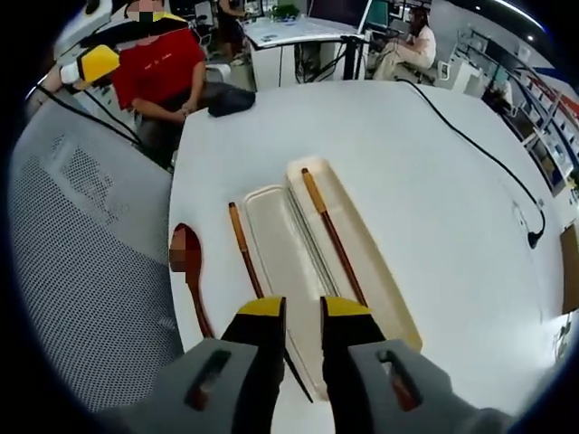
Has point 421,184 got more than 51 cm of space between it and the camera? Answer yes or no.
No
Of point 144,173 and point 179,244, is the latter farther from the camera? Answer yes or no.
No
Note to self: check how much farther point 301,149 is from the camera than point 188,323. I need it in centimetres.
Roughly 10.7 cm
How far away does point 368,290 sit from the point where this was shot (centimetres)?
Roughly 15.9 cm
